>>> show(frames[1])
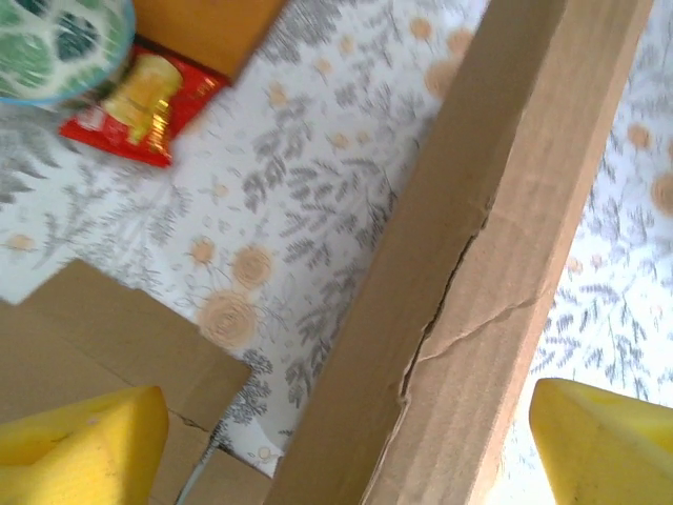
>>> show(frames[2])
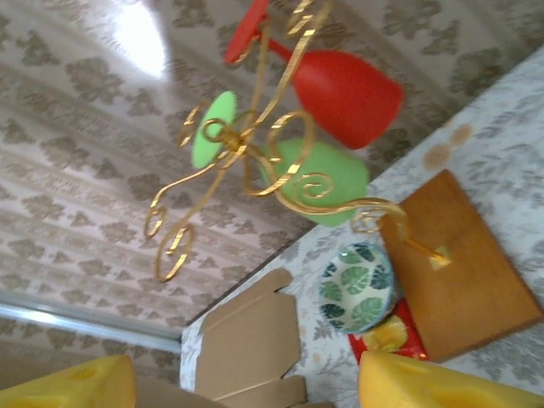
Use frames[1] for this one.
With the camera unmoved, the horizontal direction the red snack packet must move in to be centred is right.
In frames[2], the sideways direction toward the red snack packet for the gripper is right.
